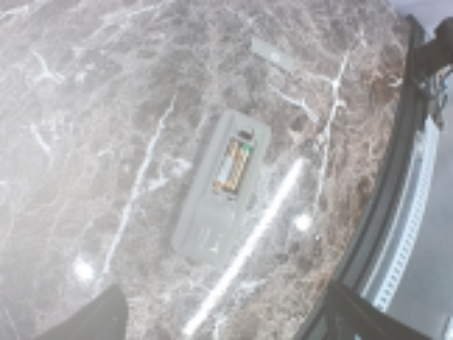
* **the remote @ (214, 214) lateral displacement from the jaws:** 0.008 metres left
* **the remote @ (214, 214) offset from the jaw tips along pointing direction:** 0.094 metres
